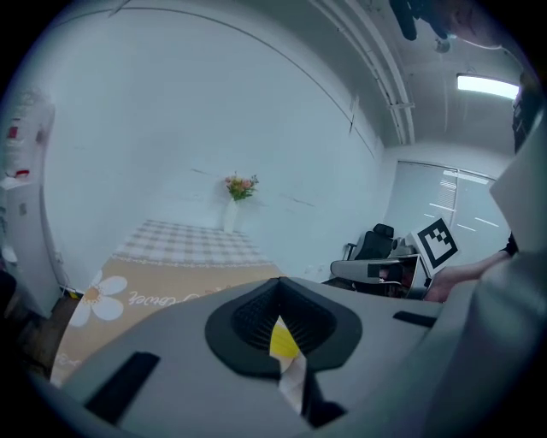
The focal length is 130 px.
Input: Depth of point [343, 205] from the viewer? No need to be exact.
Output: 146cm
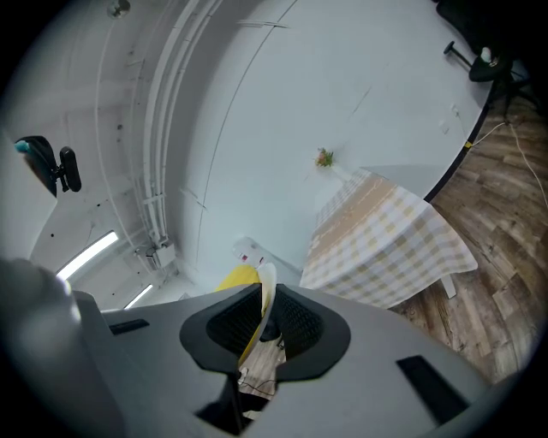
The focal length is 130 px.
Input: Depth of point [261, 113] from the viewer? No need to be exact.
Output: 105cm
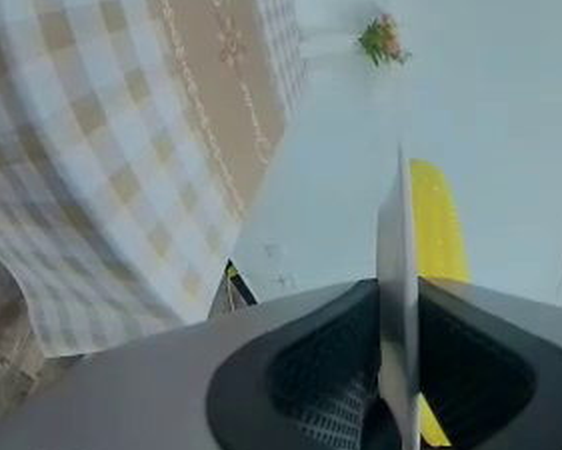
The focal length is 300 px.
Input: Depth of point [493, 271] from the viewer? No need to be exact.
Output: 158cm
